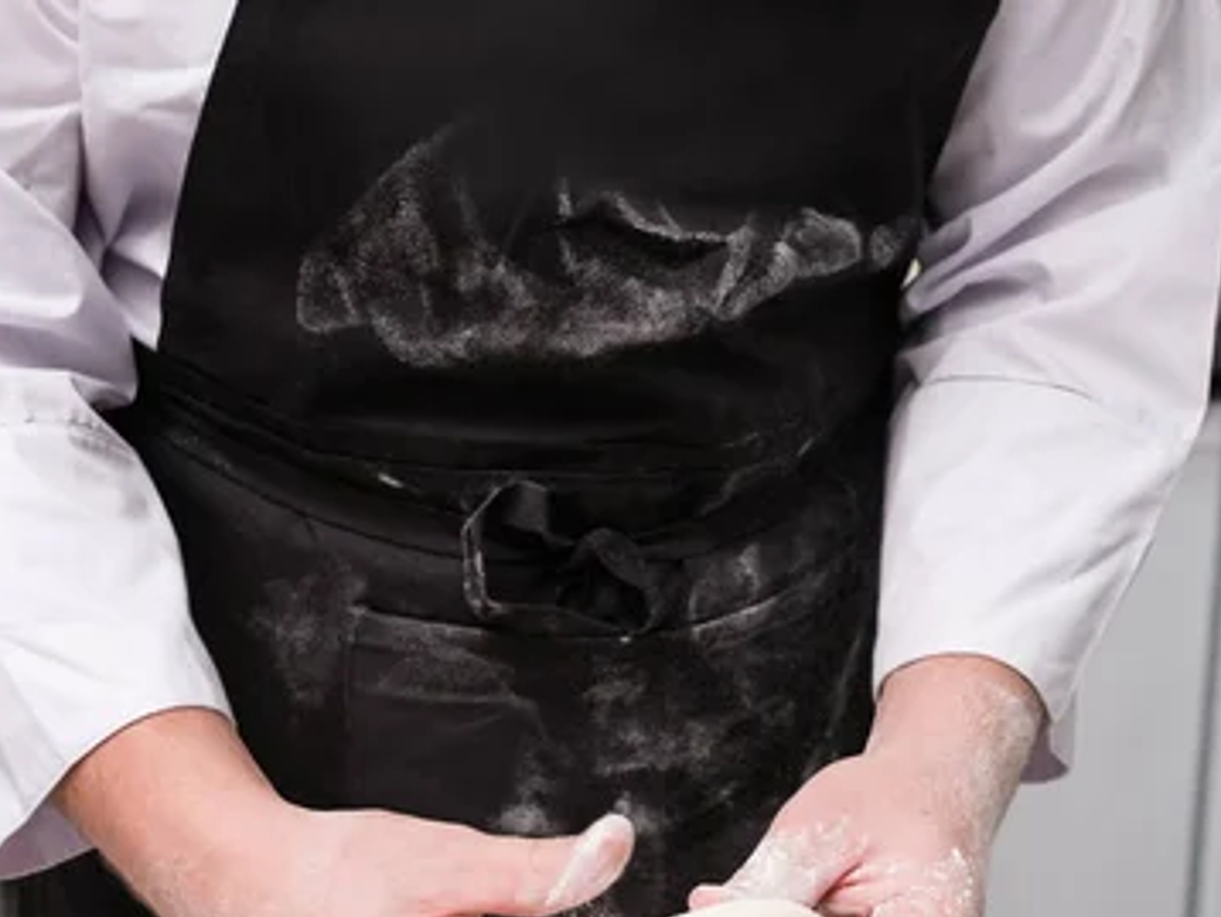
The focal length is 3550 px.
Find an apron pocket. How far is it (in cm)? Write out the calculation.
Pixel: (608, 724)
Opposite edges: (349, 738), (861, 710)
Apparent size = √((861 − 349)² + (738 − 710)²) = 513 px
Real size ≈ 21.2 cm
Depth = focal length × real size ÷ apparent size = 3550 × 21.2 ÷ 513 = 146.7 cm
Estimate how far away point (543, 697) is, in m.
1.448
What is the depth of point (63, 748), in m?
1.308
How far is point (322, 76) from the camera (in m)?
1.351
